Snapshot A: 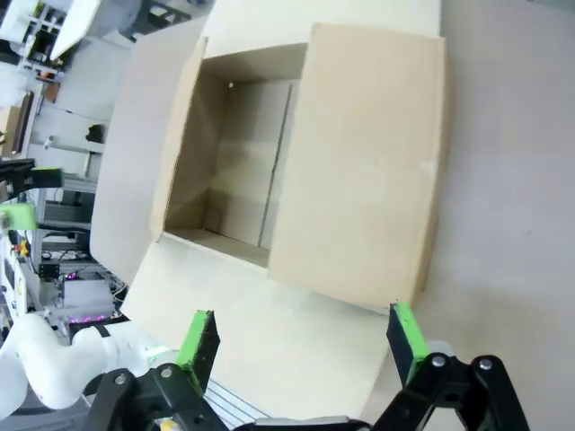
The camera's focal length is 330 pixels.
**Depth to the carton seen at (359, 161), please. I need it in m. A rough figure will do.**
0.26

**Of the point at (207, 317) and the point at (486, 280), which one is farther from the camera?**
point at (486, 280)

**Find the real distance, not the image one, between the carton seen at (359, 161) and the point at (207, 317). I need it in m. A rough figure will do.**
0.18

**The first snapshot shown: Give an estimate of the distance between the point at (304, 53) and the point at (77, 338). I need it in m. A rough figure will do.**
0.69

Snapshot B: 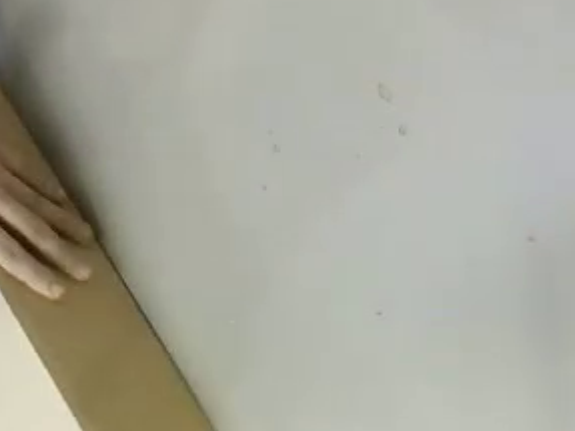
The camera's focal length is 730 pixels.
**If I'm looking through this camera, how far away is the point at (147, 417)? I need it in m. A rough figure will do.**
0.47

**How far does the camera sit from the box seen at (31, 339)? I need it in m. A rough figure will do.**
0.45

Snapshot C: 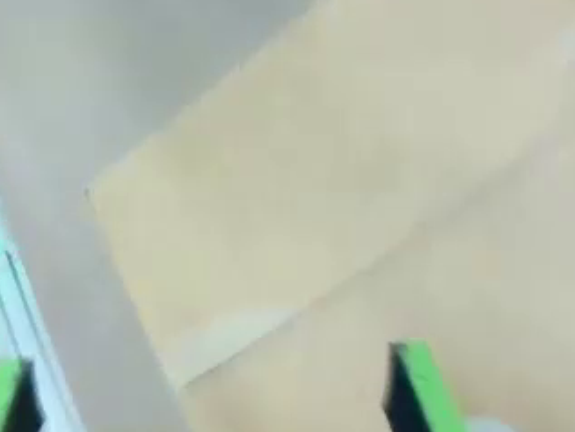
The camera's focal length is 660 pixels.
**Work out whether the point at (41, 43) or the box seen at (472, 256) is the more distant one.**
point at (41, 43)

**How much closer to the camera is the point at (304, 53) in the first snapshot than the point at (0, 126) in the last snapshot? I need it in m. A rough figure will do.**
0.16

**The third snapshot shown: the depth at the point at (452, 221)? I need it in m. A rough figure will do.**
0.27

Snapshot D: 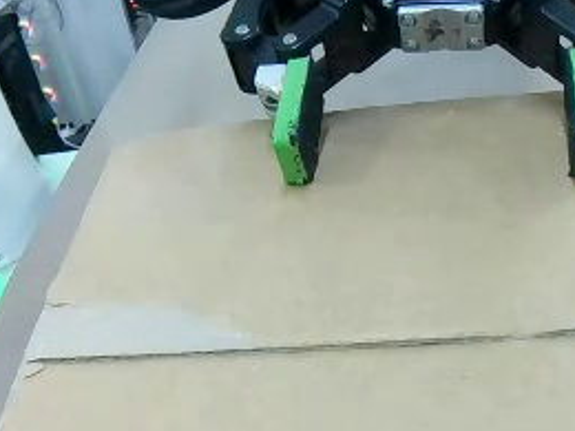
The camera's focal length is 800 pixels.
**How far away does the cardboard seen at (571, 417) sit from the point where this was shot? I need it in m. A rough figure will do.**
0.17

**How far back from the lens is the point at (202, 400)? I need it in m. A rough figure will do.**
0.20

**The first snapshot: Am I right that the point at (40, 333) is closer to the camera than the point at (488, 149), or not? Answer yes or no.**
no

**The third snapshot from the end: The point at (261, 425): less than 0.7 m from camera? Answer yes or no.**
yes

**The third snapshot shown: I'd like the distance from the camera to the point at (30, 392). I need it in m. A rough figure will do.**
0.13

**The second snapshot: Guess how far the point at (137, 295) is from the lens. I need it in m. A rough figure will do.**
0.52

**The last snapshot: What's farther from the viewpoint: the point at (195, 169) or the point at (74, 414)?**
point at (195, 169)

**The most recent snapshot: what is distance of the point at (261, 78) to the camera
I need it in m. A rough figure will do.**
0.28

